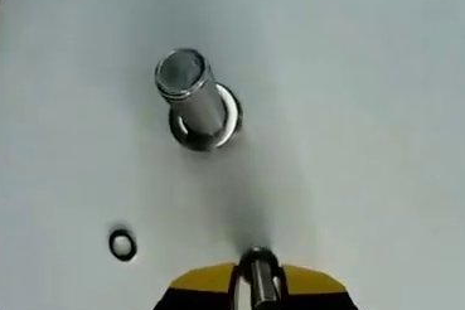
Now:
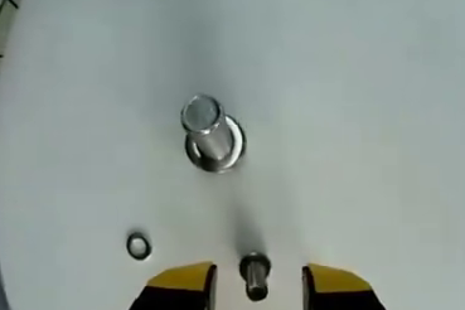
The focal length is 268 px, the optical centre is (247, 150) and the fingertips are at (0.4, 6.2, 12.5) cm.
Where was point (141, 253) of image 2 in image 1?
[125, 252]
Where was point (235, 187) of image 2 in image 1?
[230, 170]
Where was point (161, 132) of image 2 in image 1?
[145, 116]
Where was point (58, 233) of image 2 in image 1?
[39, 234]
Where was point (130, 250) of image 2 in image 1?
[113, 249]
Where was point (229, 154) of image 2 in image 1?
[223, 129]
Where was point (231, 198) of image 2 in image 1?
[225, 183]
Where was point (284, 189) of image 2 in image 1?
[288, 171]
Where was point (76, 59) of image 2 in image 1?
[55, 42]
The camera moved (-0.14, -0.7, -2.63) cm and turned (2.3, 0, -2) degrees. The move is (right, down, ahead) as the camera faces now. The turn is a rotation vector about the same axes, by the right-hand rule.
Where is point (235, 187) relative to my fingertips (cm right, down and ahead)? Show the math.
Same point in image 1: (230, 170)
Lens distortion: small
With the camera's turn undone = (230, 170) rotated by (-2.3, 0, 2) degrees = (229, 180)
Shift in y = 180 - 187 = -7 px, too small to triangulate
Depth ≈ 16.8 cm
Right of the camera = (x - centre x) · depth / focal length = (235 - 247) · 16.8 / 268 = -0.8 cm
Down from the camera = (y - centre y) · depth / focal length = (187 - 150) · 16.8 / 268 = 2.3 cm
From the fingertips = (right, down, depth) - fingertips = (-0.8, 2.3, 16.8) - (0.4, 6.2, 12.5) = (-1.2, -3.9, 4.3) cm
Between the fingers? no
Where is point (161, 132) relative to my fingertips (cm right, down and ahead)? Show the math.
Same point in image 1: (145, 116)
Lens distortion: too large to triangulate
Depth ≈ 17.7 cm
Right of the camera ≈ -5.9 cm
Down from the camera ≈ -1.2 cm
From the fingertips = (right, down, depth) - fingertips = (-5.9, -1.2, 17.7) - (0.4, 6.2, 12.5) = (-6.3, -7.4, 5.2) cm
Between the fingers? no
